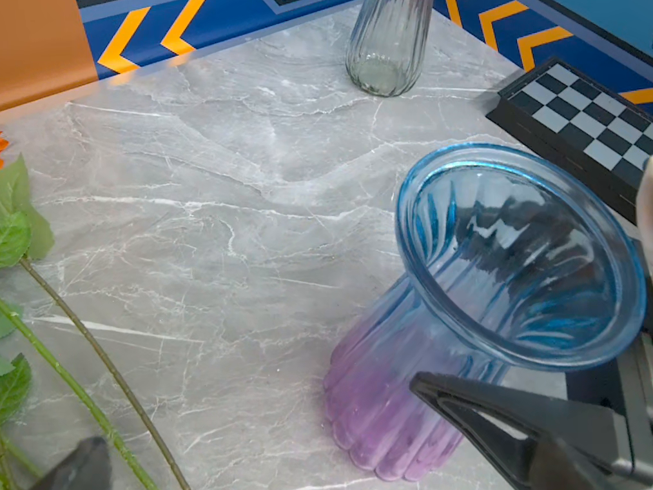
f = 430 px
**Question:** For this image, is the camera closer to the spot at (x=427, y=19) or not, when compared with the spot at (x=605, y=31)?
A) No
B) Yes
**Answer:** B)

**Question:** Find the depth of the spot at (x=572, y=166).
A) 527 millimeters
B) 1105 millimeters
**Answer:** A)

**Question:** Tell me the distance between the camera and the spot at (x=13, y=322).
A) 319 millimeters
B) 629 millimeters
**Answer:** A)

